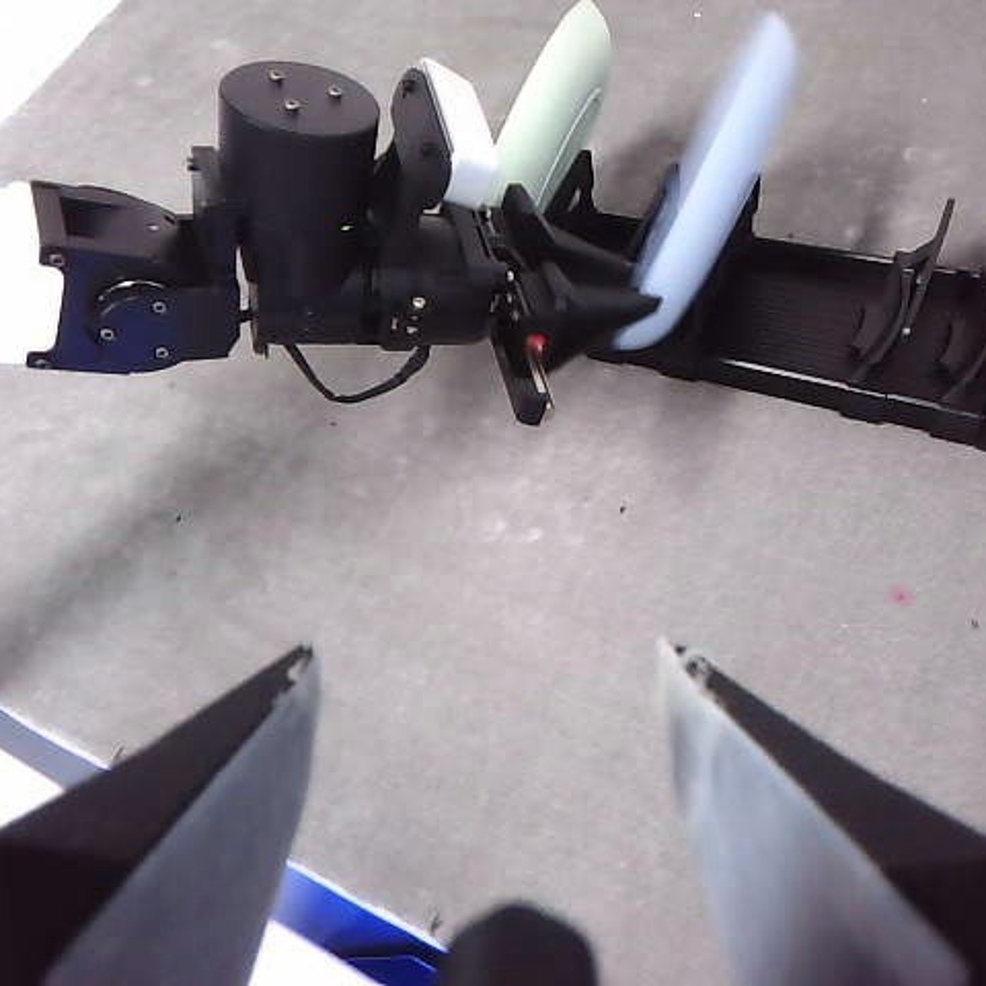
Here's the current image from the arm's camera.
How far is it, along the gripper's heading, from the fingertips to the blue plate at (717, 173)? 356 millimetres
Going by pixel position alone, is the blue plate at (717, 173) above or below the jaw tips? above
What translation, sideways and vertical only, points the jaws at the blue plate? right by 103 millimetres, up by 53 millimetres
